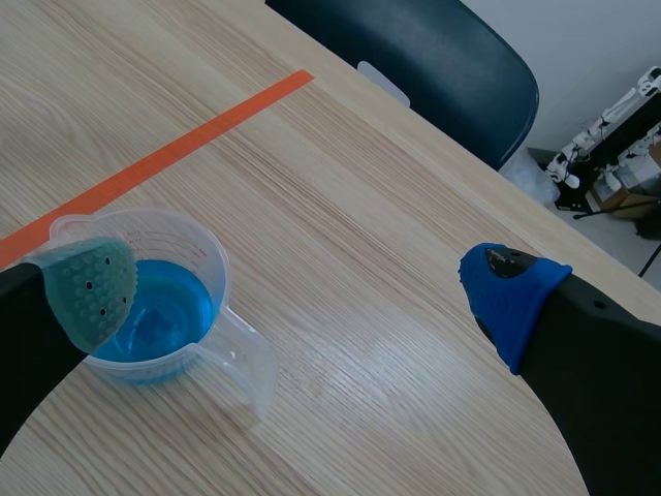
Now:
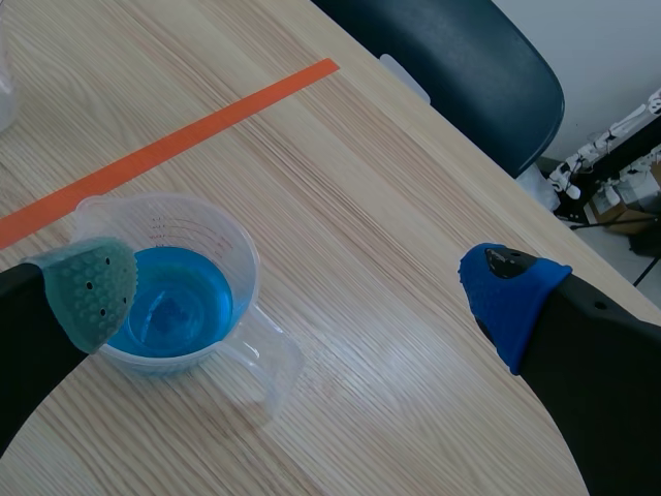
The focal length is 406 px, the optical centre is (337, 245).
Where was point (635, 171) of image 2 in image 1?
[634, 154]
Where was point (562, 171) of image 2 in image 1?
[559, 161]
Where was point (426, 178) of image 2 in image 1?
[405, 176]
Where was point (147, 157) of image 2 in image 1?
[128, 178]
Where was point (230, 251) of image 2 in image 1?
[204, 259]
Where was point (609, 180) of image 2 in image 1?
[608, 166]
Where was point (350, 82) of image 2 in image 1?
[325, 90]
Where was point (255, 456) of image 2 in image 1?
[245, 457]
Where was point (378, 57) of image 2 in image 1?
[354, 65]
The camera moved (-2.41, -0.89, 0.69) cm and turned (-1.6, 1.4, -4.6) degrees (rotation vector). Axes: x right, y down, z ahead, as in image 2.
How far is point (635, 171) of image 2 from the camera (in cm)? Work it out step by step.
Same point in image 1: (634, 154)
Lens distortion: small
Corrected for the turn = (634, 154) rotated by (1.6, -1.4, 4.6) degrees = (627, 167)
Shift in x = 627 - 635 = -8 px, too small to triangulate
Depth ~ 151.1 cm
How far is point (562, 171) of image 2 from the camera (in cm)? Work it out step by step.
Same point in image 1: (559, 161)
Lens distortion: small
Corrected for the turn = (559, 161) rotated by (1.6, -1.4, 4.6) degrees = (554, 168)
Shift in x = 554 - 562 = -8 px, too small to triangulate
Depth ~ 150.6 cm
